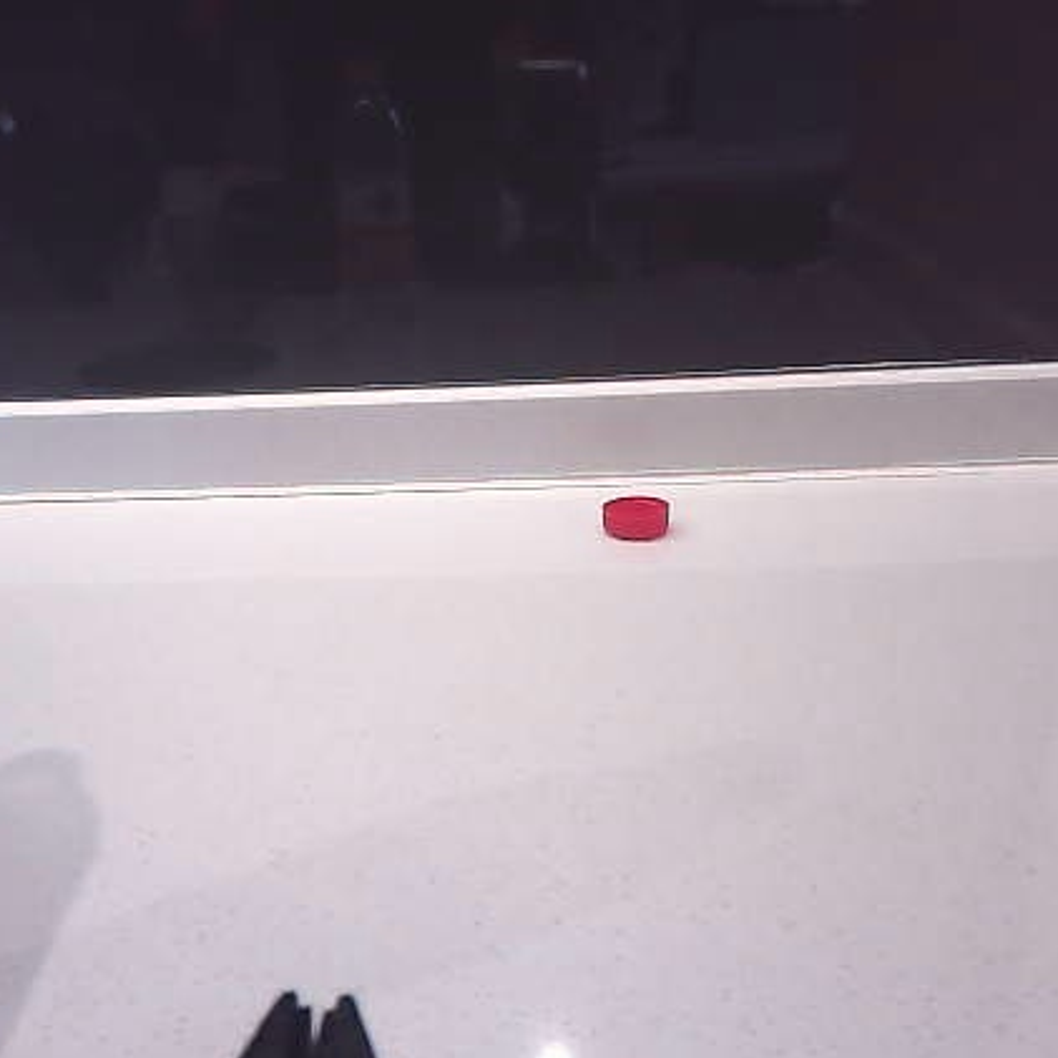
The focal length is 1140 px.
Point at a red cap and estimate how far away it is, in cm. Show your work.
Pixel: (634, 516)
Edges: (604, 517), (667, 517)
Size in the image = 667 - 604 = 63 px
Physical size: about 3.1 cm
Depth = focal length * physical size / size in the image = 1140 * 3.1 / 63 = 56.1 cm
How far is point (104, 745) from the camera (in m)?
0.403
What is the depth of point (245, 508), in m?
0.643
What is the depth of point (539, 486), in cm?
65.3
